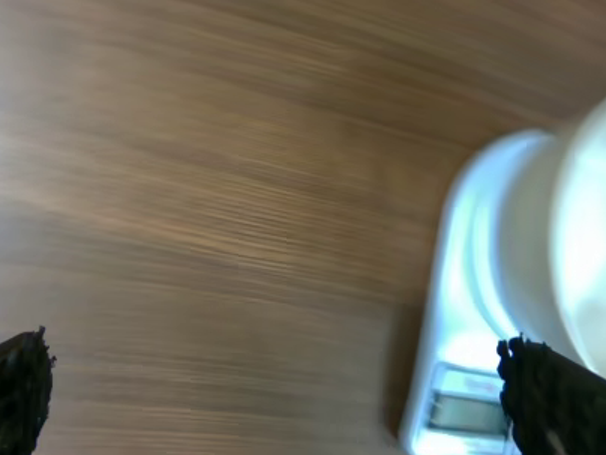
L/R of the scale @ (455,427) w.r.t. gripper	right
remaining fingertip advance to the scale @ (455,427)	131 millimeters
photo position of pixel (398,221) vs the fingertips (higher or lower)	higher
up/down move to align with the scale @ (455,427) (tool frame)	down: 188 millimeters
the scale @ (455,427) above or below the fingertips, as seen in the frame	below
